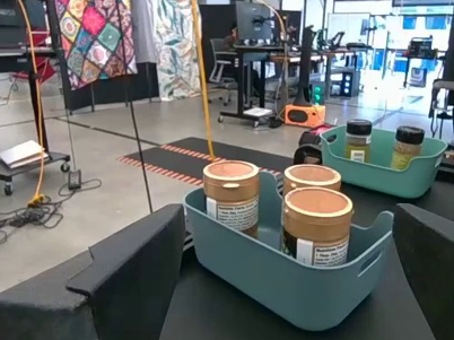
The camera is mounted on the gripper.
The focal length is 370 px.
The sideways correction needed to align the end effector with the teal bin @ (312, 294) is 4 cm right.
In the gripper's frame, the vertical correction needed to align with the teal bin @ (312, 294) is 15 cm down.
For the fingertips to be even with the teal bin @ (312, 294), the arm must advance 15 cm.
